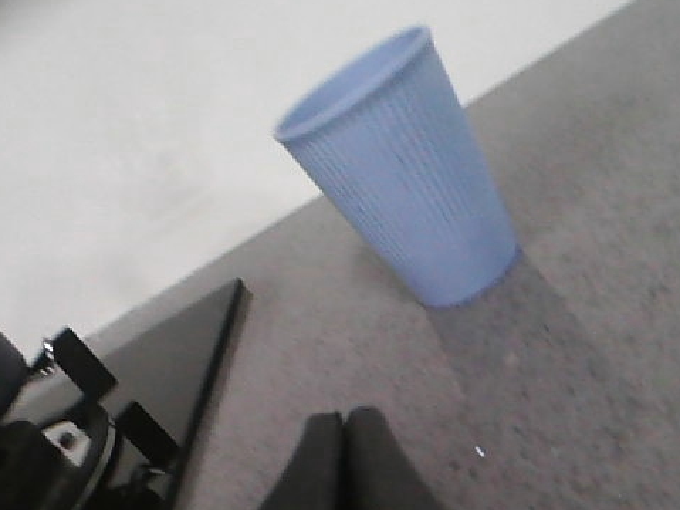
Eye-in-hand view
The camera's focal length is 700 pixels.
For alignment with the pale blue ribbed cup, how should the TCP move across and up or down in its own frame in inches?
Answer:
Shift it 0.4 in right and 0.9 in up.
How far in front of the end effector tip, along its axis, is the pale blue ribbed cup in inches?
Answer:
7.2 in in the pointing direction.
